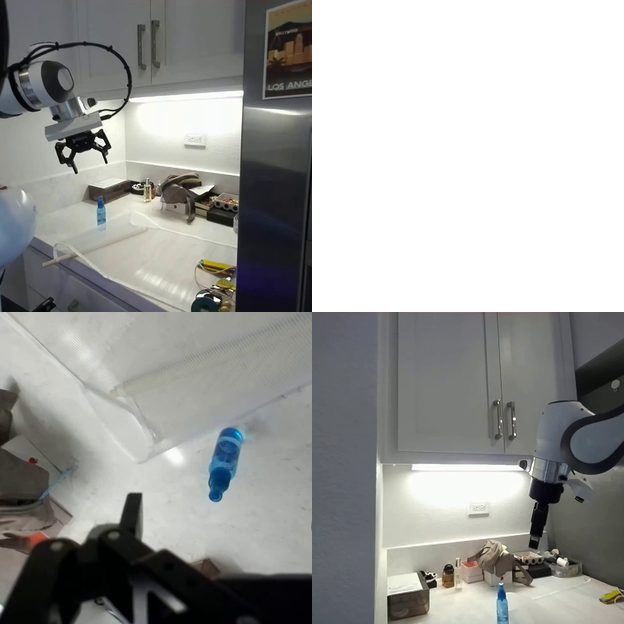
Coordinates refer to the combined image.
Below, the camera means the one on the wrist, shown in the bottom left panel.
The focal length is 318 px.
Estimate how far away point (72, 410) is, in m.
0.467
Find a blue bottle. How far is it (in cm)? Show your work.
Location: (223, 461)
Opposite edges: (211, 460), (236, 468)
Span in the image = √((236 − 211)² + (468 − 460)²) = 26 px
Physical span ≈ 3.1 cm
Depth = focal length × physical span ÷ span in the image = 318 × 3.1 ÷ 26 = 37.9 cm
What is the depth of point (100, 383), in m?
0.430
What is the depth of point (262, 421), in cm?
39.7
